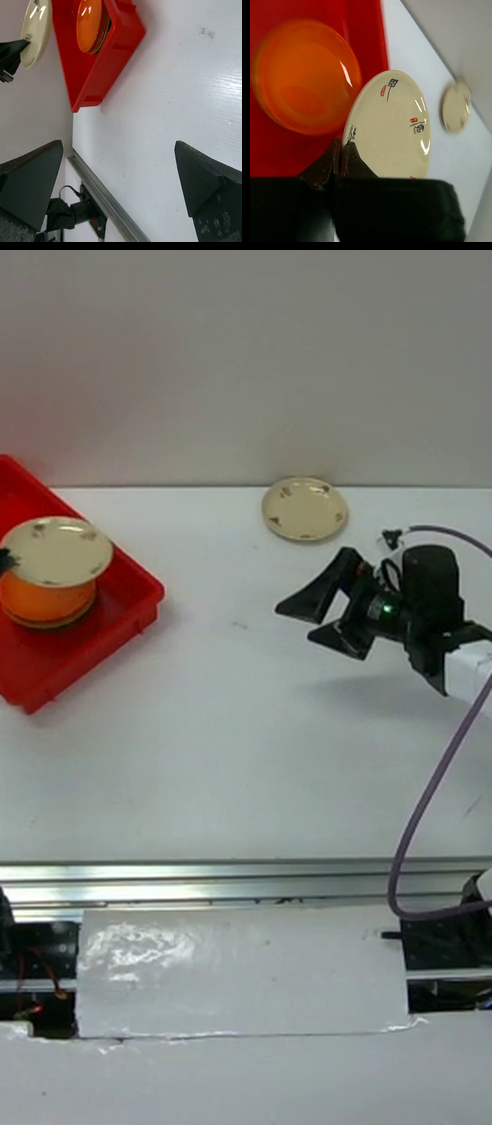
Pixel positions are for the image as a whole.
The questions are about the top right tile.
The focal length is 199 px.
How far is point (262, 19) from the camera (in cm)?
26.6
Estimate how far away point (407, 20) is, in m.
0.430
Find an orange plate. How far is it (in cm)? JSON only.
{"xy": [304, 76], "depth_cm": 27.9}
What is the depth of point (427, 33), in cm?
46.6
